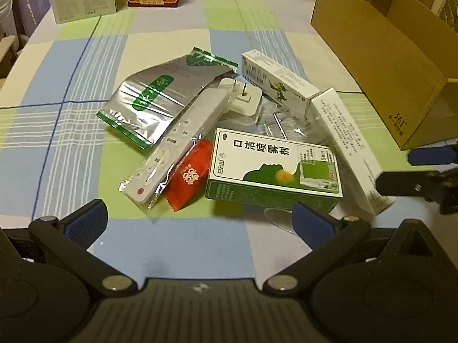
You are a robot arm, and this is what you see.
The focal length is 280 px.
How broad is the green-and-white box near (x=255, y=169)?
60 millimetres
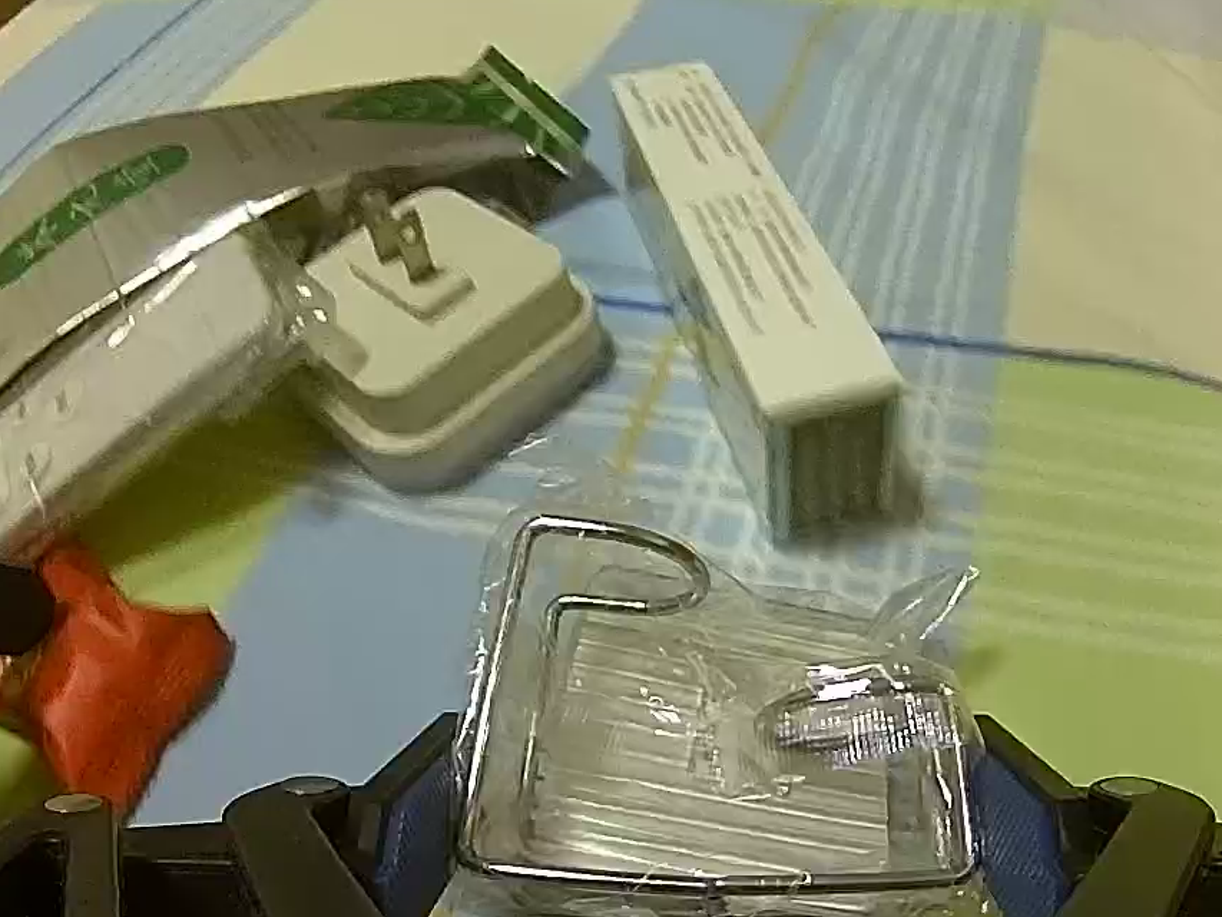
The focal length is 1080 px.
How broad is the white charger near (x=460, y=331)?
61 millimetres
